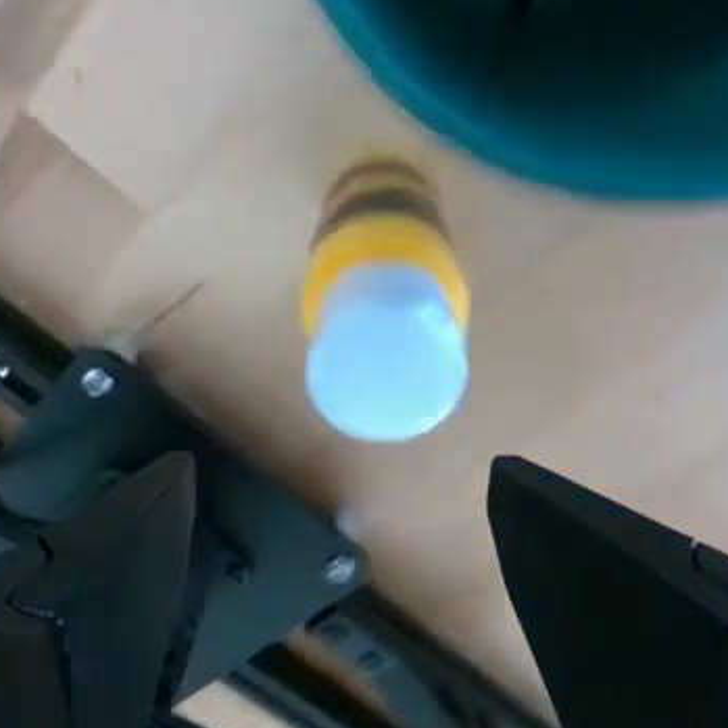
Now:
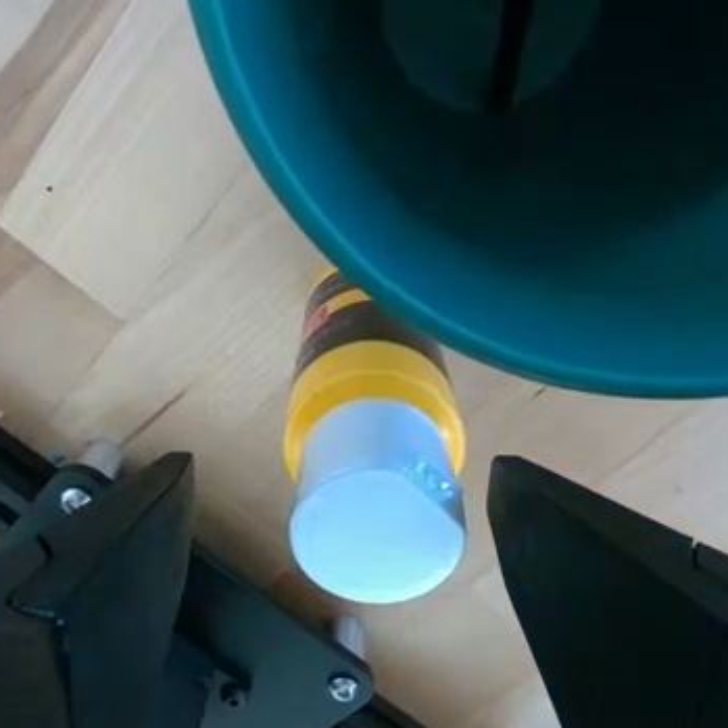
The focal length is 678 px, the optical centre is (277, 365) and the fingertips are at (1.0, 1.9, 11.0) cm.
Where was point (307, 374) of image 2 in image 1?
[320, 248]
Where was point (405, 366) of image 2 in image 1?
[416, 234]
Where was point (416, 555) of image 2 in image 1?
[422, 388]
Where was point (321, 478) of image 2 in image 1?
[333, 323]
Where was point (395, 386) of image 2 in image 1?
[401, 251]
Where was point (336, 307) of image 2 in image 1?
[355, 187]
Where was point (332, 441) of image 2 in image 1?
[344, 296]
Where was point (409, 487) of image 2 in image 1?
[415, 328]
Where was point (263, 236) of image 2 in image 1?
[291, 126]
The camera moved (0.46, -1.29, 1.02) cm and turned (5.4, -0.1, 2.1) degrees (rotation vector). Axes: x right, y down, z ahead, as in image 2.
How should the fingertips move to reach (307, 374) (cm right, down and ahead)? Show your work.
In image 1: (320, 248)
Lens distortion: small
Corrected for the turn = (320, 248) rotated by (-5.4, 0.1, -2.1) degrees = (318, 311)
Shift in y = 311 − 374 = -63 px
Pixels from centre = 311 − 365 = -54 px
Depth = (focal length × move down − pixels from centre × move ahead) ÷ shift = (678 × (-1.29) − (-54) × 1.02) ÷ (-63) = (-874.62 − (-55.08)) ÷ (-63) = -819.54 ÷ (-63) = 13.0 cm
Right of the camera = (x − centre x) × depth ÷ focal length = (307 − 277) × 13.0 ÷ 678 = 0.6 cm
Down from the camera = (y − centre y) × depth ÷ focal length = (374 − 365) × 13.0 ÷ 678 = 0.2 cm
Offset = (right, down, depth) − fingertips = (0.6, 0.2, 13.0) − (1.0, 1.9, 11.0) = (-0.4, -1.7, 2.0) cm
Would closing now pinch that exact spot? no
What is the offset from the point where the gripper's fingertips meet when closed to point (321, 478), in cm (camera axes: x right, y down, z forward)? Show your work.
In image 1: (333, 323)
Lens distortion: small
Corrected for the turn = (333, 323) rotated by (-5.4, 0.1, -2.1) degrees = (334, 385)
Shift in y = 385 − 478 = -93 px
Pixels from centre = 385 − 365 = 20 px
Depth = (focal length × move down − pixels from centre × move ahead) ÷ shift = (678 × (-1.29) − 20 × 1.02) ÷ (-93) = (-874.62 − 20.4) ÷ (-93) = -895.02 ÷ (-93) = 9.6 cm
Right of the camera = (x − centre x) × depth ÷ focal length = (321 − 277) × 9.6 ÷ 678 = 0.6 cm
Down from the camera = (y − centre y) × depth ÷ focal length = (478 − 365) × 9.6 ÷ 678 = 1.6 cm
Offset = (right, down, depth) − fingertips = (0.6, 1.6, 9.6) − (1.0, 1.9, 11.0) = (-0.4, -0.3, -1.4) cm
Would closing now pinch that exact spot? yes
